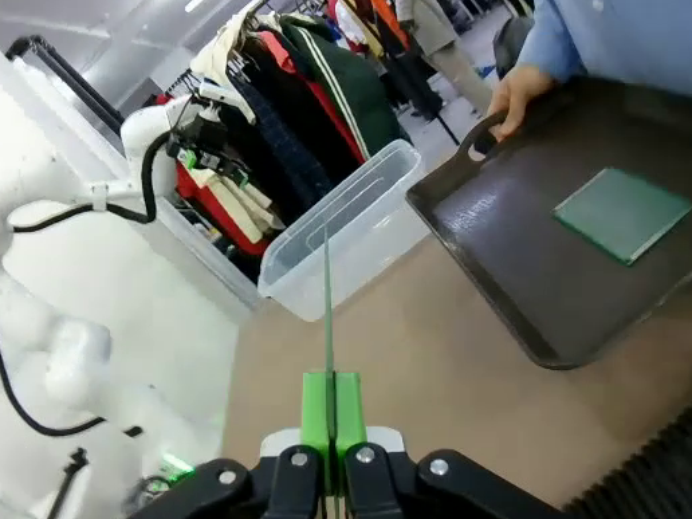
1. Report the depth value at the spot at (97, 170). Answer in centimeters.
180.5 cm
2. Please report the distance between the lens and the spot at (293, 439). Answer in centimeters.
11.9 cm
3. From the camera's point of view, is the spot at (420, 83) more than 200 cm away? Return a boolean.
True
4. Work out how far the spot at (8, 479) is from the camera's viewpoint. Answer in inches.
84.8 in
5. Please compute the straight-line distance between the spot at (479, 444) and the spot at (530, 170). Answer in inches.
12.1 in
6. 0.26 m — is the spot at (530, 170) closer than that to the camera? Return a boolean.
False
